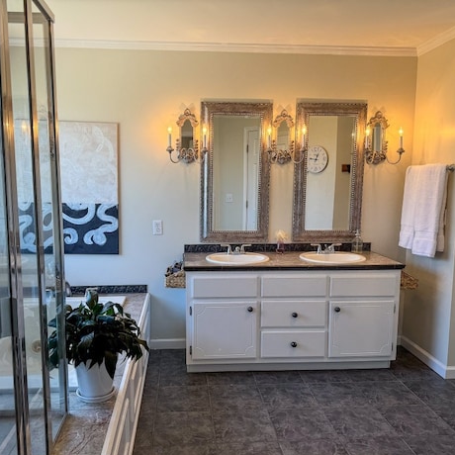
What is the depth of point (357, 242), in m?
3.441
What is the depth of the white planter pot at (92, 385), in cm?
183.1
